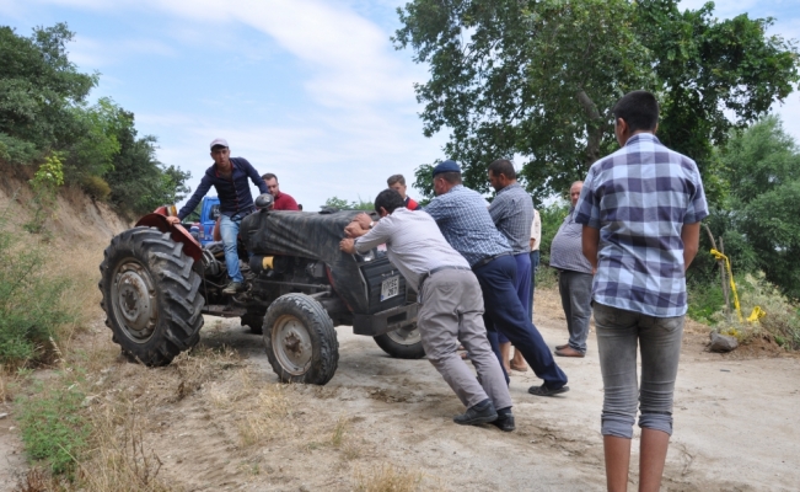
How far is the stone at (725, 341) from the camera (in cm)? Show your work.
Endpoints: (708, 344), (738, 344)
Physical size: about 37.3 cm
Size in pixels = 738 - 708 = 30 px
Focal length: about 670 px
Depth = focal length * physical size / size in pixels = 670 * 37.3 / 30 = 833.0 cm
